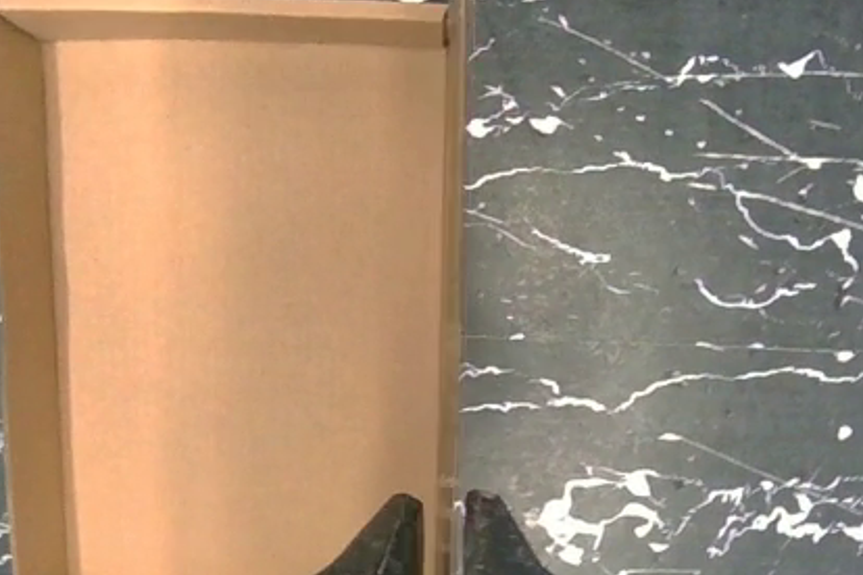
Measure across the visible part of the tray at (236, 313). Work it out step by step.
Real span ≈ 14.1 cm
Edge pixels: (5, 330), (453, 330)
Span in pixels = 453 − 5 = 448 px
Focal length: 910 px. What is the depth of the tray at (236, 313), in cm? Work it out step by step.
Depth = focal length × real span ÷ span in pixels = 910 × 14.1 ÷ 448 = 28.6 cm
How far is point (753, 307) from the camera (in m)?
0.304
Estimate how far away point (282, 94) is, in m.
0.287
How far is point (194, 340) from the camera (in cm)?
29.9
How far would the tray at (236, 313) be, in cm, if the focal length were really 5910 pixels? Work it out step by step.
Depth = focal length × real span ÷ span in pixels = 5910 × 14.1 ÷ 448 = 186.0 cm
